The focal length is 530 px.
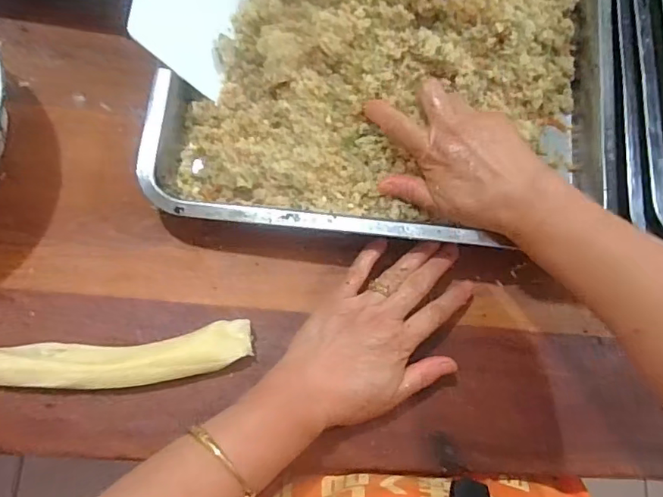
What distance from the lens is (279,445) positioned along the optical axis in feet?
1.187

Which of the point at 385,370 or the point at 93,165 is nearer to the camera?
the point at 385,370

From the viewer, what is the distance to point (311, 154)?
1.521ft

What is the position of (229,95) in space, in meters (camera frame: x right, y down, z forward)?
(-0.086, -0.132, 0.481)

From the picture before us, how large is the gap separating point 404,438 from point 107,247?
0.955 ft

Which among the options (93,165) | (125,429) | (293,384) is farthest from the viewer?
(93,165)

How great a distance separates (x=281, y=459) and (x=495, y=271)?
241mm

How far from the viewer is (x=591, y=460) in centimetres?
42.6

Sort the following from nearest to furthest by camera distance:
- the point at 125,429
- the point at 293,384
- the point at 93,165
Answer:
1. the point at 293,384
2. the point at 125,429
3. the point at 93,165

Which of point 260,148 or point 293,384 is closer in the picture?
point 293,384

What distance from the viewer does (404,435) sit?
0.431 metres

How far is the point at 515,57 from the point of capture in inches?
18.52

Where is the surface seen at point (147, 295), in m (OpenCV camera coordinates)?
(-0.146, 0.039, 0.454)

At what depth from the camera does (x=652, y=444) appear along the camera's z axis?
0.421 metres

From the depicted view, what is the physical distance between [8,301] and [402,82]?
36.3 centimetres

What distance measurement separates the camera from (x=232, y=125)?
1.563 ft

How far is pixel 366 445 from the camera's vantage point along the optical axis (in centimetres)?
42.5

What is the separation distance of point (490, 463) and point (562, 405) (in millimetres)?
80

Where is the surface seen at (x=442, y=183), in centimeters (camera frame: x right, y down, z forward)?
(9.0, -5.2, 42.1)

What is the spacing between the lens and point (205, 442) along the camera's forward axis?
35.2cm

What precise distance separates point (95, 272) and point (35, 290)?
4.5cm

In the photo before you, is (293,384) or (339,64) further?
(339,64)

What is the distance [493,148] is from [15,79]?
409mm
